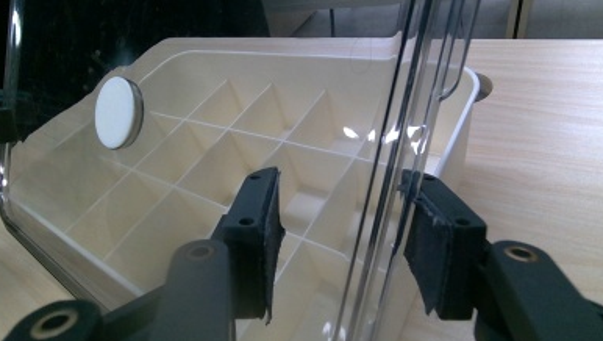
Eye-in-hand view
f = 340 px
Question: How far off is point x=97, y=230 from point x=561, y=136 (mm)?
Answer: 349

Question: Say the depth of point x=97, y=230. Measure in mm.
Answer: 260

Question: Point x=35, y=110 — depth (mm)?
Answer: 236

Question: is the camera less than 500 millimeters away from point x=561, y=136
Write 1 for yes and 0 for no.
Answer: 1

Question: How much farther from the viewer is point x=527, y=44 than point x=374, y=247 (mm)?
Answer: 229

